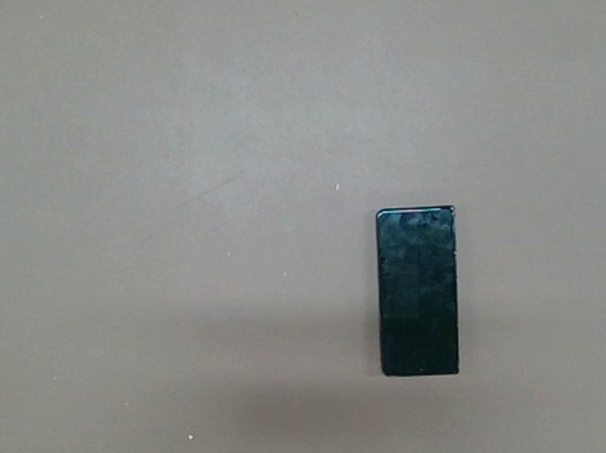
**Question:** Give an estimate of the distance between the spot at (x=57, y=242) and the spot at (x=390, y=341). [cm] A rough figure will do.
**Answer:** Close to 33 cm.

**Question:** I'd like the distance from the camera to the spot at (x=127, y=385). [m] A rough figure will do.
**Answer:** The camera is 0.55 m from the spot at (x=127, y=385).

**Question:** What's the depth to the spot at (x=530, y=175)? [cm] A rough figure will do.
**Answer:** Close to 55 cm.

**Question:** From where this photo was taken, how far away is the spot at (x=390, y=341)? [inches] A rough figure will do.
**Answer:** It's about 21 in away.

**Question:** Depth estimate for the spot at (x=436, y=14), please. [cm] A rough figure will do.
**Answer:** It's 55 cm away.

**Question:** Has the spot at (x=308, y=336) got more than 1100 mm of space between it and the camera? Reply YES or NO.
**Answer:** NO

